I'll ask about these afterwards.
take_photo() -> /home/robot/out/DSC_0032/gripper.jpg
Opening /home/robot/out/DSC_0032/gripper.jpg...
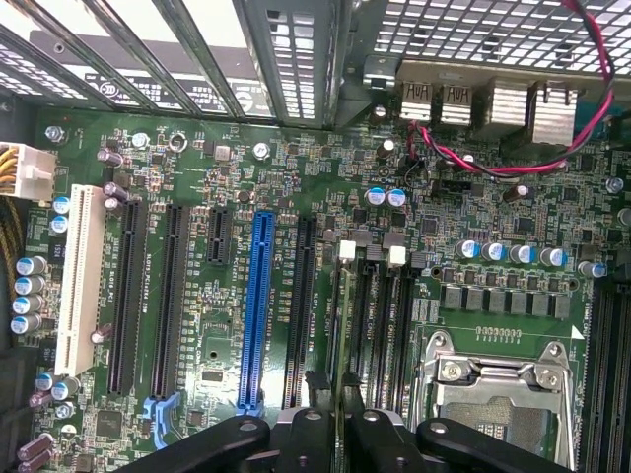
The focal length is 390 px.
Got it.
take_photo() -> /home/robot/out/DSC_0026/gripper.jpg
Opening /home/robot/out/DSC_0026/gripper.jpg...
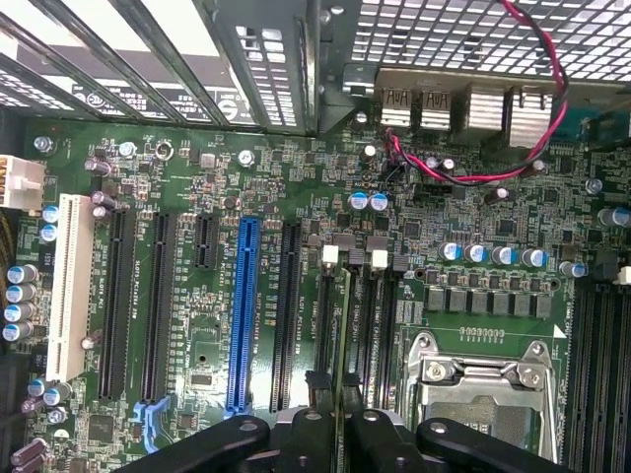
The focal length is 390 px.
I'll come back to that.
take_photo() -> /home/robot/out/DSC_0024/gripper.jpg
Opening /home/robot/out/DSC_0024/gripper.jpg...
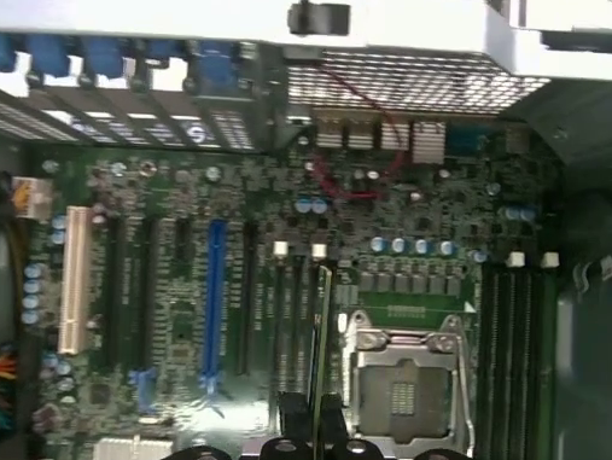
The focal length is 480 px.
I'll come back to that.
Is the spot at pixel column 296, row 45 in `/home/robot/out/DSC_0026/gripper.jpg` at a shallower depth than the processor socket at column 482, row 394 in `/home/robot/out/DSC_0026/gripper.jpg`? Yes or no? yes
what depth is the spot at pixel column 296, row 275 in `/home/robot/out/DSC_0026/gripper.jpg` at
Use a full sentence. The distance between the lens and the spot at pixel column 296, row 275 in `/home/robot/out/DSC_0026/gripper.jpg` is 0.183 metres.
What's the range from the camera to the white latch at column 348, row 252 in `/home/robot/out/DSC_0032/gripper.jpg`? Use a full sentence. From the lens, the white latch at column 348, row 252 in `/home/robot/out/DSC_0032/gripper.jpg` is about 0.167 metres away.
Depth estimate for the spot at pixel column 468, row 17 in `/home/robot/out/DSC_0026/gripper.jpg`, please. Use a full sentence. Looking through the camera, the spot at pixel column 468, row 17 in `/home/robot/out/DSC_0026/gripper.jpg` is about 0.118 metres away.
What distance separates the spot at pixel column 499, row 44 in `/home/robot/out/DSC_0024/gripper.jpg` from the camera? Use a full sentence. The distance from the camera to the spot at pixel column 499, row 44 in `/home/robot/out/DSC_0024/gripper.jpg` is 0.150 metres.
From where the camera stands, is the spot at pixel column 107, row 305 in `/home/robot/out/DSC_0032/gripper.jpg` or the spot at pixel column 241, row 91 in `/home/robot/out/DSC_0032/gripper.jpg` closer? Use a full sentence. The nearer to the camera, of the spot at pixel column 107, row 305 in `/home/robot/out/DSC_0032/gripper.jpg` and the spot at pixel column 241, row 91 in `/home/robot/out/DSC_0032/gripper.jpg`, is the spot at pixel column 241, row 91 in `/home/robot/out/DSC_0032/gripper.jpg`.
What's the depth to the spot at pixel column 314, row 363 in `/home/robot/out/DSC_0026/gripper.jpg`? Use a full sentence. From where the picture was taken, the spot at pixel column 314, row 363 in `/home/robot/out/DSC_0026/gripper.jpg` is about 0.189 metres away.
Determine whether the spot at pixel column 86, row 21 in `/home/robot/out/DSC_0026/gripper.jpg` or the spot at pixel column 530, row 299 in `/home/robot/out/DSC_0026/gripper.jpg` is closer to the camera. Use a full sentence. Between the spot at pixel column 86, row 21 in `/home/robot/out/DSC_0026/gripper.jpg` and the spot at pixel column 530, row 299 in `/home/robot/out/DSC_0026/gripper.jpg`, the lens is nearest to the spot at pixel column 86, row 21 in `/home/robot/out/DSC_0026/gripper.jpg`.
